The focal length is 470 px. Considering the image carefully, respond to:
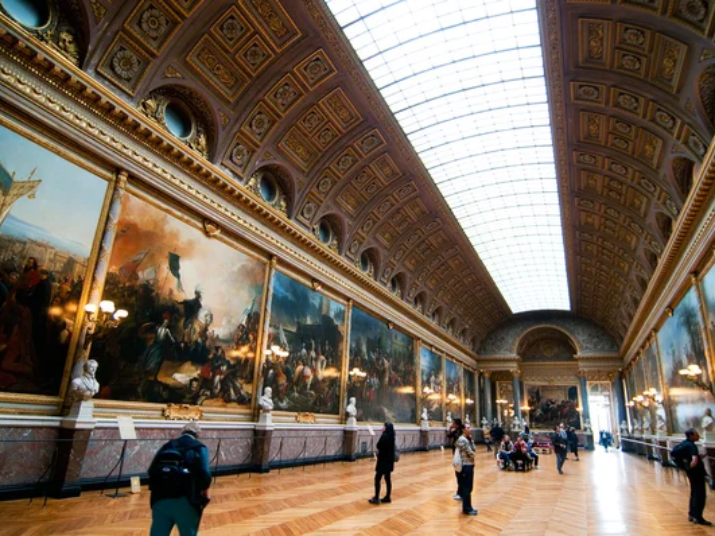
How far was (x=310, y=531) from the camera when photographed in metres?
6.59

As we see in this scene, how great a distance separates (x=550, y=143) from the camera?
19.8m

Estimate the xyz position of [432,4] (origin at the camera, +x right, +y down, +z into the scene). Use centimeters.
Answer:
(215, -750, 1349)

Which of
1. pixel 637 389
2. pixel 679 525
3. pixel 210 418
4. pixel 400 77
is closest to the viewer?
pixel 679 525

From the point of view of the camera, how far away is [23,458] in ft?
27.3

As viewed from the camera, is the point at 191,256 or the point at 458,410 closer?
the point at 191,256

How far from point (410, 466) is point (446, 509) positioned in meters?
9.55

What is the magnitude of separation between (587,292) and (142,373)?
3218 centimetres

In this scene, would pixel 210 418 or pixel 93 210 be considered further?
pixel 210 418

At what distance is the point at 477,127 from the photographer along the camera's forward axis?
1936cm

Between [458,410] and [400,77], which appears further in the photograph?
[458,410]

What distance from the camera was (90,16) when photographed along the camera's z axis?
1025cm

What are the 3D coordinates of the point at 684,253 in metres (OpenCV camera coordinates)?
(11.13, -0.48, 16.00)

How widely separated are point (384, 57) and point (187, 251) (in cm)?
871

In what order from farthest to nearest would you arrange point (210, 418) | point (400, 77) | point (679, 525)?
point (400, 77) → point (210, 418) → point (679, 525)

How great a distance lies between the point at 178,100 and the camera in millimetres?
13082

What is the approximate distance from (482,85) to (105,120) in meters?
12.2

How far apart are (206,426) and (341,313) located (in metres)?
8.73

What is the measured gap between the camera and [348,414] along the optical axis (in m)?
19.4

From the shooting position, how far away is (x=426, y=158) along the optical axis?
827 inches

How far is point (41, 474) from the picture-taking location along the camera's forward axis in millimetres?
8511

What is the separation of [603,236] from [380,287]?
1144 cm

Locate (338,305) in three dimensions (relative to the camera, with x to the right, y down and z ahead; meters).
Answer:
(-0.79, 1.56, 20.02)
